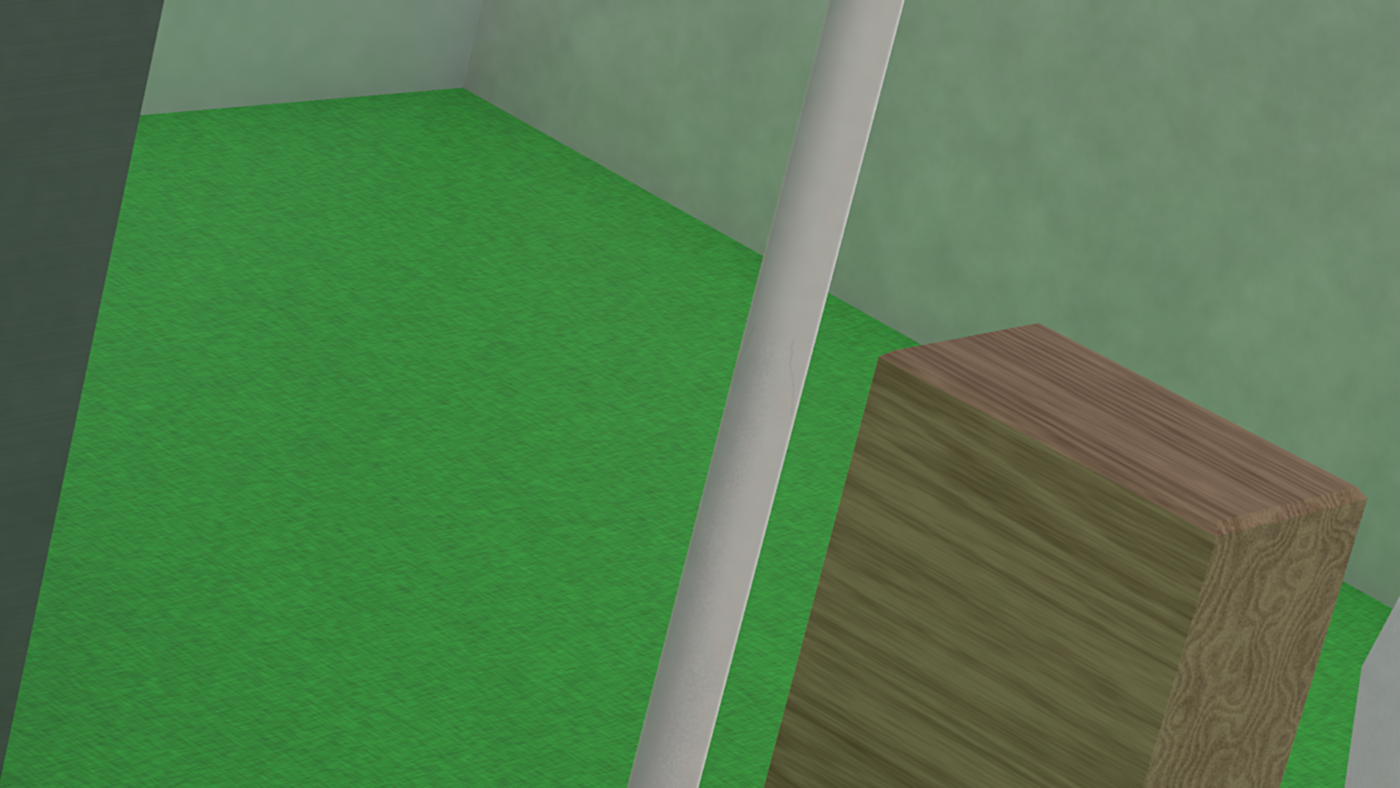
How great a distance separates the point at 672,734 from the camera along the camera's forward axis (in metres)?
0.747

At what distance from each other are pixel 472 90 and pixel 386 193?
0.302 metres

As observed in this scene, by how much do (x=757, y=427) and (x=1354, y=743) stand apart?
0.175 metres

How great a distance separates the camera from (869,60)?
71.2 centimetres

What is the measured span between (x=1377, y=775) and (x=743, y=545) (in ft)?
0.544

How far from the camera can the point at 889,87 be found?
13.625ft

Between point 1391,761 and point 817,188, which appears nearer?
point 817,188

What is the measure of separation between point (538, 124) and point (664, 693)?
145.13 inches

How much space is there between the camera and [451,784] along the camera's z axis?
10.613ft

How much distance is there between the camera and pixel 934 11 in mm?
4113

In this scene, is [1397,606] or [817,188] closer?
[817,188]

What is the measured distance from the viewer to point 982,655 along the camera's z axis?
210.1cm

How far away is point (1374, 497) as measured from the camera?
3874mm

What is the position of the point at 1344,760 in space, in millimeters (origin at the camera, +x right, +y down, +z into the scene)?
(431, 245, 3593)

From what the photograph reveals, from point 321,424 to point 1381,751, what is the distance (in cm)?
288.1

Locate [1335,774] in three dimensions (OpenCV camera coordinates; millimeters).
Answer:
(422, 252, 3567)

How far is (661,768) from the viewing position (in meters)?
0.749

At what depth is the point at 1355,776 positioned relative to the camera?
2.839 feet

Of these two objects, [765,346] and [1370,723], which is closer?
[765,346]

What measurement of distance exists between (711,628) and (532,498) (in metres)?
2.944

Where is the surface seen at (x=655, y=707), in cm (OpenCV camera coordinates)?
(-0.6, 4.4, 74.8)
